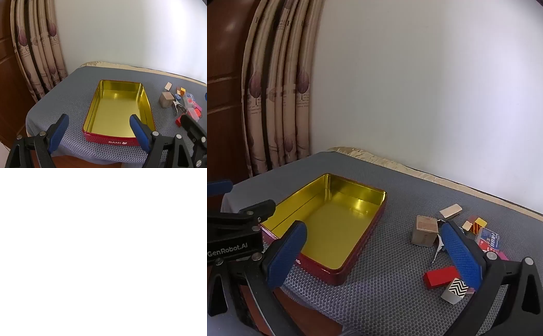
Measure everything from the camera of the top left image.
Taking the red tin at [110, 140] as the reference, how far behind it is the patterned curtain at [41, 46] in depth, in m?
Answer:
Approximately 0.411 metres
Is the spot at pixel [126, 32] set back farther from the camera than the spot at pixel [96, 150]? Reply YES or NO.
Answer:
YES
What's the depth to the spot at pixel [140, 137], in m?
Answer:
Approximately 0.072 metres
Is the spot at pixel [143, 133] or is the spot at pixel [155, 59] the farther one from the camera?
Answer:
The spot at pixel [155, 59]
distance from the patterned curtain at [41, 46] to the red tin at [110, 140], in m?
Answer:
Approximately 0.798 metres
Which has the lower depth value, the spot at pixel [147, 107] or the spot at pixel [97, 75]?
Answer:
The spot at pixel [147, 107]
